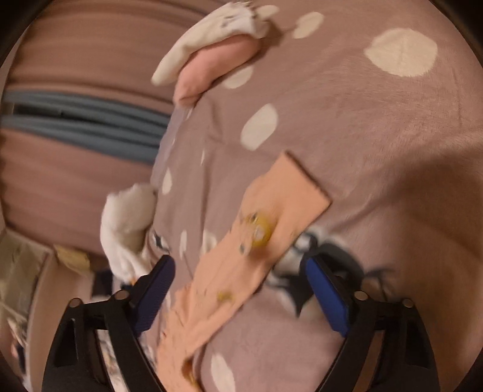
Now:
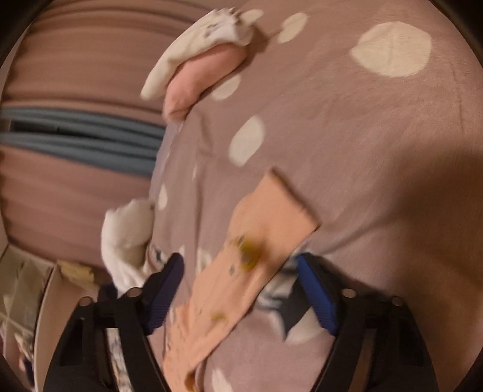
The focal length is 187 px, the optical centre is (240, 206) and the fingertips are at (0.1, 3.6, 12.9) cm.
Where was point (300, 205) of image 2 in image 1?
[314, 184]
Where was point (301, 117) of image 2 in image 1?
[314, 106]
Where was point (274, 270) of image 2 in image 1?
[285, 248]
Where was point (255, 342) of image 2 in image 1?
[263, 322]
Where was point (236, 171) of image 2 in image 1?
[247, 155]
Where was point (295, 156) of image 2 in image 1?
[308, 141]
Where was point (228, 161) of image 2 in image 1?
[240, 146]
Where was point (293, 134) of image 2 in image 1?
[307, 122]
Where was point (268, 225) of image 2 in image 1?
[282, 204]
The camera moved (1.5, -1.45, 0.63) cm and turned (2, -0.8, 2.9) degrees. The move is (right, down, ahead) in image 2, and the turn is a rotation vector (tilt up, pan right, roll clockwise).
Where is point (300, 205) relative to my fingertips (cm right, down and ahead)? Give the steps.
Match in image 1: (314, 184)
Lens distortion: too large to triangulate
Depth by eye ≈ 13.8 cm
Right of the camera ≈ 4.6 cm
Down from the camera ≈ -0.1 cm
Offset = (right, down, depth) − fingertips = (4.6, -0.1, 13.8) − (0.1, 3.6, 12.9) = (4.5, -3.7, 0.9) cm
Would closing now pinch that exact spot? no
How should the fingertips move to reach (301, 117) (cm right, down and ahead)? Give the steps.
Match in image 1: (314, 106)
Lens distortion: too large to triangulate
Depth by eye ≈ 15.3 cm
Right of the camera ≈ 5.6 cm
Down from the camera ≈ -8.4 cm
Offset = (right, down, depth) − fingertips = (5.6, -8.4, 15.3) − (0.1, 3.6, 12.9) = (5.5, -12.0, 2.4) cm
Would closing now pinch that exact spot? no
